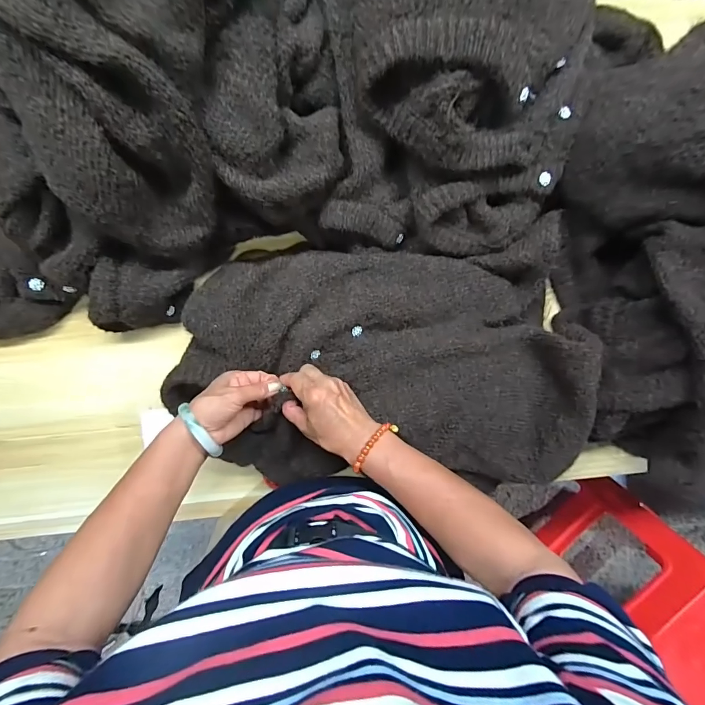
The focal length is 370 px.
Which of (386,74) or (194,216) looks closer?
(386,74)

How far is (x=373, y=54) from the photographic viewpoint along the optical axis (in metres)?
0.36

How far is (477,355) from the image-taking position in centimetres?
50.0

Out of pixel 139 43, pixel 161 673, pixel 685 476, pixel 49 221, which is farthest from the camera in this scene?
pixel 685 476

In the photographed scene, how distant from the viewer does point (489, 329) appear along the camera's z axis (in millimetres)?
504

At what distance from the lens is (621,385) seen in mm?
469

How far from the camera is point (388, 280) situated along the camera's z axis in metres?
0.50

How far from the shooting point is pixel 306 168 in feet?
1.37

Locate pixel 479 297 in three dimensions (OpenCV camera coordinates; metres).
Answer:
(0.172, -0.075, 0.502)

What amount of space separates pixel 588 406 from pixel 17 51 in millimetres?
679

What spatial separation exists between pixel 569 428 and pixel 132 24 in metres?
0.61

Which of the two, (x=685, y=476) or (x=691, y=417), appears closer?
(x=691, y=417)

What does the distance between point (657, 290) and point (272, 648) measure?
51.7 centimetres

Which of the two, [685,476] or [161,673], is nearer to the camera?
[161,673]

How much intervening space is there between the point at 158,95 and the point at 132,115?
3.6cm

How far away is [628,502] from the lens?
117.3cm

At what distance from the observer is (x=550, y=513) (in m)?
1.29

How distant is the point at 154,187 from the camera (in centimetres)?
39.2

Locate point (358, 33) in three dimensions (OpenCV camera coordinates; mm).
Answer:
(6, -315, 366)

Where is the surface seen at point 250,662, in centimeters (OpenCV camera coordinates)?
(-5.8, 17.7, 21.2)

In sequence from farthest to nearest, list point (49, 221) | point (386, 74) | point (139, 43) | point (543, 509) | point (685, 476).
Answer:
point (543, 509) > point (685, 476) > point (49, 221) > point (386, 74) > point (139, 43)

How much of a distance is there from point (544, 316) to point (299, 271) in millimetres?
362

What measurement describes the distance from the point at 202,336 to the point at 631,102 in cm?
55.8
